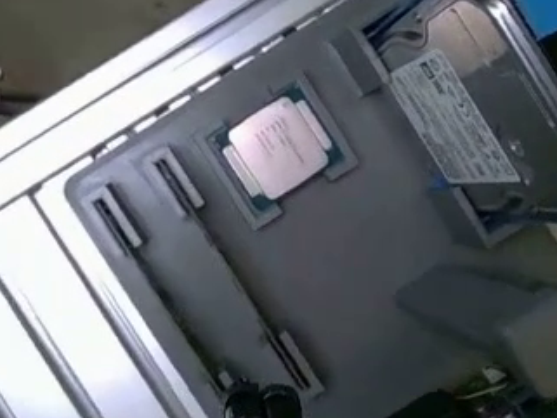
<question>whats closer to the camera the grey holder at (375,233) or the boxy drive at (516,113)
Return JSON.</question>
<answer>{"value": "boxy drive"}</answer>
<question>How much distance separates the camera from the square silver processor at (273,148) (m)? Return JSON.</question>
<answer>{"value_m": 0.346}</answer>
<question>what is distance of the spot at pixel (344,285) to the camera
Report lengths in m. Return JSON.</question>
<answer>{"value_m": 0.364}</answer>
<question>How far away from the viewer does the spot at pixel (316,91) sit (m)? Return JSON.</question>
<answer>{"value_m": 0.360}</answer>
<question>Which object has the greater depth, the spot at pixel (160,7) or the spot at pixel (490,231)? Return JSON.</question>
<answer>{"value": "spot at pixel (160,7)"}</answer>
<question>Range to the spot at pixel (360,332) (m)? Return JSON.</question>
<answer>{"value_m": 0.365}</answer>
